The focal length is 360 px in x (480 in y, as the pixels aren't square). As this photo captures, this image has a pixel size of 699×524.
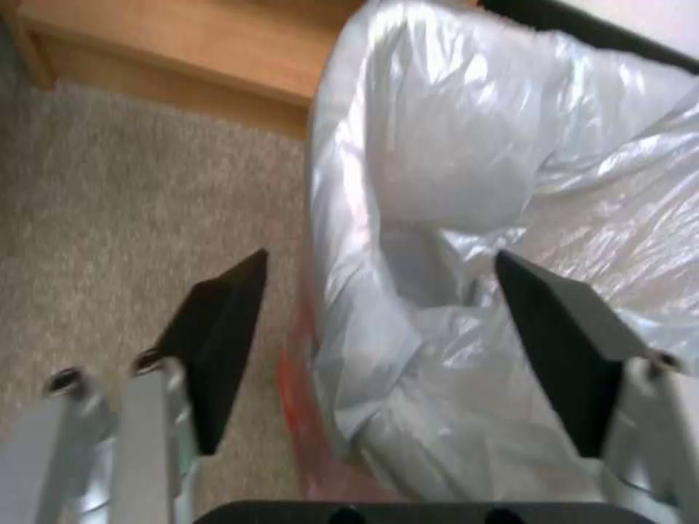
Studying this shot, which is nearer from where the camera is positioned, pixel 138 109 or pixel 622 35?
pixel 138 109

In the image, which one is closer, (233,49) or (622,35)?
(233,49)

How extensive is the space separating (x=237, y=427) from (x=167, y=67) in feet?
0.889

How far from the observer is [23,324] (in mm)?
296

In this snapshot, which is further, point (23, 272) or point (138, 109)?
point (138, 109)

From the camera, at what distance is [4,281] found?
0.303m

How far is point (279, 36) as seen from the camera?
39.1 centimetres

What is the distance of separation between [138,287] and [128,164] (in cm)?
10.5

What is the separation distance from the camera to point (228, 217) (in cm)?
38.2

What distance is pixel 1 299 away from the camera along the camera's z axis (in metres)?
0.298

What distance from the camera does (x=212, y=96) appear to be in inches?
15.20

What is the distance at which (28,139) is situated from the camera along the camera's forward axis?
1.139 ft

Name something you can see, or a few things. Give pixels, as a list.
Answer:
- bag [452, 219]

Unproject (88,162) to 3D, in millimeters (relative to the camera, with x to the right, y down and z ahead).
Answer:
(-266, -75, 357)

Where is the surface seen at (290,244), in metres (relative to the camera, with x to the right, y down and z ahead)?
(-0.067, -0.014, 0.393)

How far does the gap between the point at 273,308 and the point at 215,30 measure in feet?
0.737

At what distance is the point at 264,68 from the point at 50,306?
0.258m

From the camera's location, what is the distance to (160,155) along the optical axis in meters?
0.381
